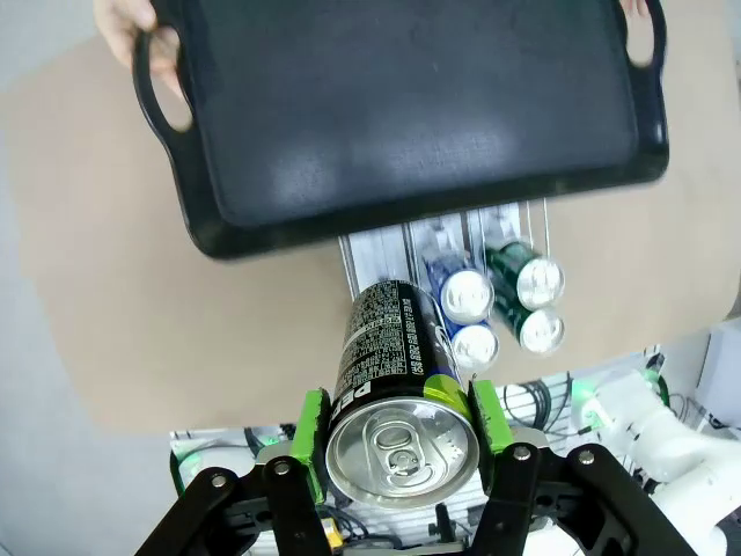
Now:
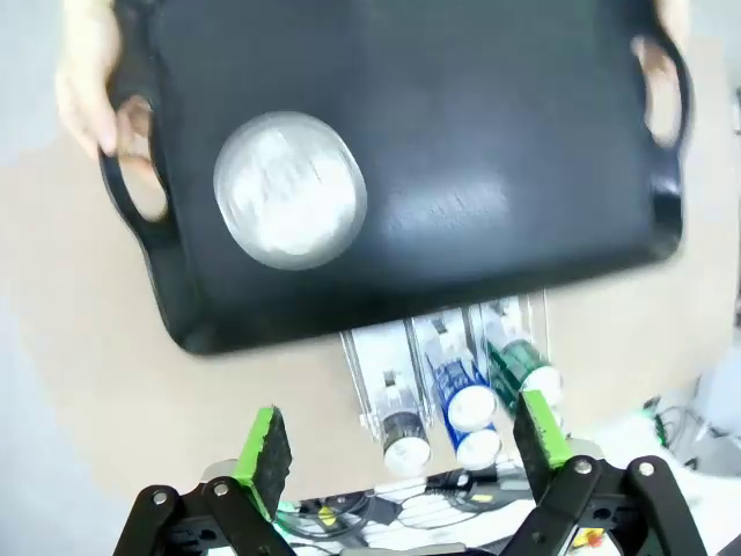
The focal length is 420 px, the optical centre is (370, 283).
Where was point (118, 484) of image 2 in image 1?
[101, 398]
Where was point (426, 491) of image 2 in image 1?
hidden
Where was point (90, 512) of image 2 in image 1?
[82, 464]
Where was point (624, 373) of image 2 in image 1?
[628, 310]
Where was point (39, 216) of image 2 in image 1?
[54, 115]
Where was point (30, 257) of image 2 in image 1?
[40, 156]
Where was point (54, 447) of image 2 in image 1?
[51, 395]
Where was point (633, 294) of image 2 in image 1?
[637, 225]
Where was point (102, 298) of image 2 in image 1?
[105, 192]
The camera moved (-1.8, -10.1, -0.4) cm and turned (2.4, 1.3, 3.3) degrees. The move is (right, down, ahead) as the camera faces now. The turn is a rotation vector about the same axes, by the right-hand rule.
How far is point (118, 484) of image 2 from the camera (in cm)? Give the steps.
In image 1: (101, 398)
Lens distortion: too large to triangulate
Depth ≈ 56.3 cm
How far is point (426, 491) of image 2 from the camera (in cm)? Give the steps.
In image 1: hidden, so can't triangulate
Depth ≈ 74.8 cm
